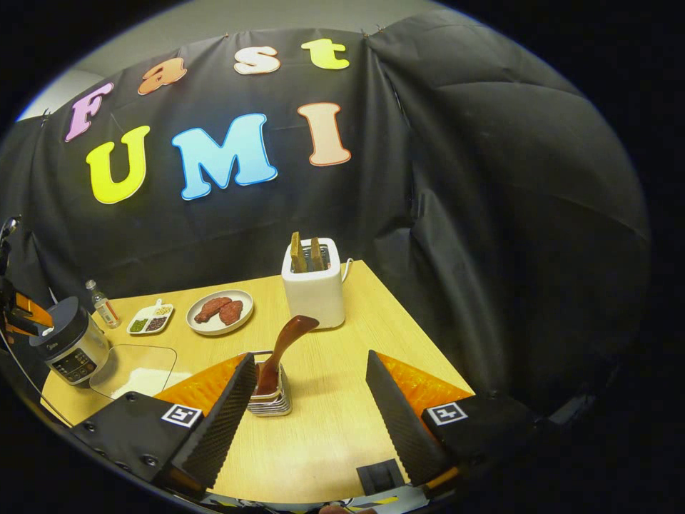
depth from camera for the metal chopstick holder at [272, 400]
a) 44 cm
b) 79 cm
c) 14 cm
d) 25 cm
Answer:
d)
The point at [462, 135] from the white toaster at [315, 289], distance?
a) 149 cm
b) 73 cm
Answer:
b)
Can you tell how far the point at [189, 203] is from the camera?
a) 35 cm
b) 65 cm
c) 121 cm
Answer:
b)
